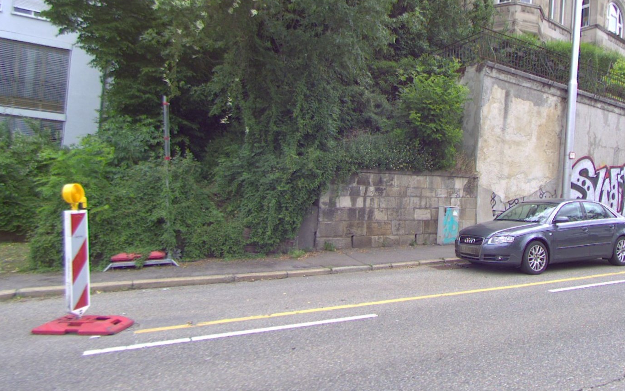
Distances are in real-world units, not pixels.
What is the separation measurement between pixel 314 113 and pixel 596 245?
6696 mm

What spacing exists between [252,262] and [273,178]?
192 cm

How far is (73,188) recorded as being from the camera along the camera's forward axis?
8695 mm

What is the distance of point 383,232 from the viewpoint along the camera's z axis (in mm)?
10928

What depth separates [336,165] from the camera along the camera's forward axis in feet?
33.8

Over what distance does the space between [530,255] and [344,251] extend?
12.5 feet

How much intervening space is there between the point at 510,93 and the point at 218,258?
9140mm

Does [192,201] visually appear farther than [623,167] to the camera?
No

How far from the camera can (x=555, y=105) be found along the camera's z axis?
13300mm

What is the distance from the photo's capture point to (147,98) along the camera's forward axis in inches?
581

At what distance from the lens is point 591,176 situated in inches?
556

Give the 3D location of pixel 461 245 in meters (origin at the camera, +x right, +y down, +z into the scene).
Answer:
(2.92, 0.95, 8.55)

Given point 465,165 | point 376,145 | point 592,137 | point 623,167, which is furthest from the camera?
point 623,167

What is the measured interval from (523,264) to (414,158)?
155 inches

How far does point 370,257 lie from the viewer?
9.30 meters

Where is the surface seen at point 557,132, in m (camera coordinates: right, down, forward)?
(7.70, -1.90, 13.39)

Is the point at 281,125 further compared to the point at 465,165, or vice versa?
the point at 465,165

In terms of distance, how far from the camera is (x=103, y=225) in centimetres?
866

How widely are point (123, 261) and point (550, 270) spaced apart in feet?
25.6

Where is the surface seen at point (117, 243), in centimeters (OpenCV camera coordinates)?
(-355, 84, 869)

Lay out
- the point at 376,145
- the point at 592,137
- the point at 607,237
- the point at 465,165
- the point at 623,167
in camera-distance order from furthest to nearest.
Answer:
the point at 623,167 → the point at 592,137 → the point at 465,165 → the point at 376,145 → the point at 607,237

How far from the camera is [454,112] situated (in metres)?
11.8

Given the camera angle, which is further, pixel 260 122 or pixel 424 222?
pixel 424 222
